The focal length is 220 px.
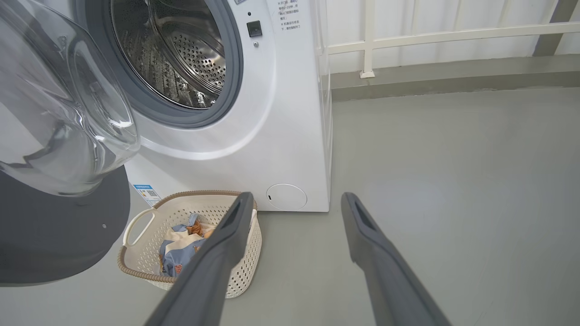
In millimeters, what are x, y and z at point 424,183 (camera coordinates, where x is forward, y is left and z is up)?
(616, -377, -56)

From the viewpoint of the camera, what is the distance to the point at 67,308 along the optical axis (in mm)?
512

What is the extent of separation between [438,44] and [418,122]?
52.8 cm

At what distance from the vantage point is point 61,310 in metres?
0.508

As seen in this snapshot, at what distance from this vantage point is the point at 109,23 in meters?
0.427

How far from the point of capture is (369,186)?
2.112ft

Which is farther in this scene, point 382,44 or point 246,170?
point 382,44

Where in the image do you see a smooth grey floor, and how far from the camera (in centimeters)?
[453, 181], 60.2 centimeters

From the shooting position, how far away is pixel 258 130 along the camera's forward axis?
0.446 metres

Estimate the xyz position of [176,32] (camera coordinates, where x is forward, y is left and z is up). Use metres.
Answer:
(0.663, 0.339, 0.396)

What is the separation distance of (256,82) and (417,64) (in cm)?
109.7

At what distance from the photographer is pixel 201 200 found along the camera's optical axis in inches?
22.50

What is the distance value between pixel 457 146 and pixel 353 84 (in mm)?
542

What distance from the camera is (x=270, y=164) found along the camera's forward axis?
0.498 metres

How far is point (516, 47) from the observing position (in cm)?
99.4

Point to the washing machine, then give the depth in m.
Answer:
(290,136), 0.441 m

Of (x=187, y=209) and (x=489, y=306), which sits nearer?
(x=489, y=306)

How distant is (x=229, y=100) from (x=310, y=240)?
367 mm

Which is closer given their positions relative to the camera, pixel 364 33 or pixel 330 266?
pixel 330 266
